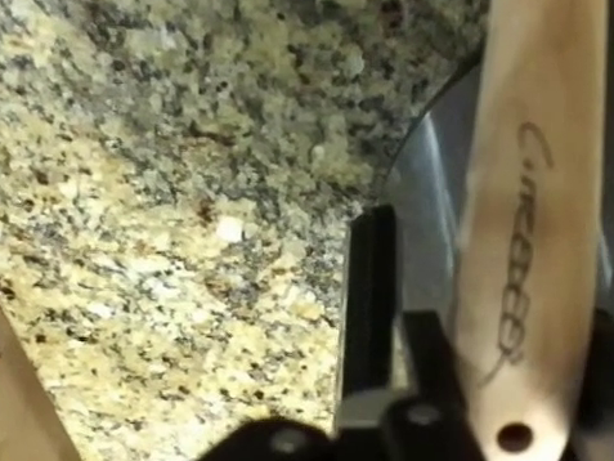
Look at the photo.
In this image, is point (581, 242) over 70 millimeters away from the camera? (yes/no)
yes
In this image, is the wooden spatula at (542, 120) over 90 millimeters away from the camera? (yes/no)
yes
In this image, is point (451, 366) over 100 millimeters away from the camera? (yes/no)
yes
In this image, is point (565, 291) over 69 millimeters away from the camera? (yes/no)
yes
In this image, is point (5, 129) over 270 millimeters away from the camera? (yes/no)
yes
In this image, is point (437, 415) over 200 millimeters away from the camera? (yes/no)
no
